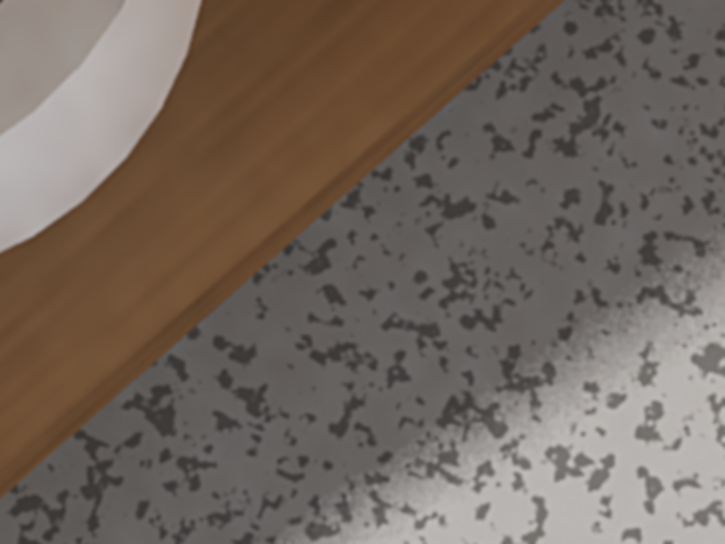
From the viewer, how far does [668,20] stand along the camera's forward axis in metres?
0.465

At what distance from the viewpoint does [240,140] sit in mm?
450

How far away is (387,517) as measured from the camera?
0.450 m

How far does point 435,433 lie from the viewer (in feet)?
1.485
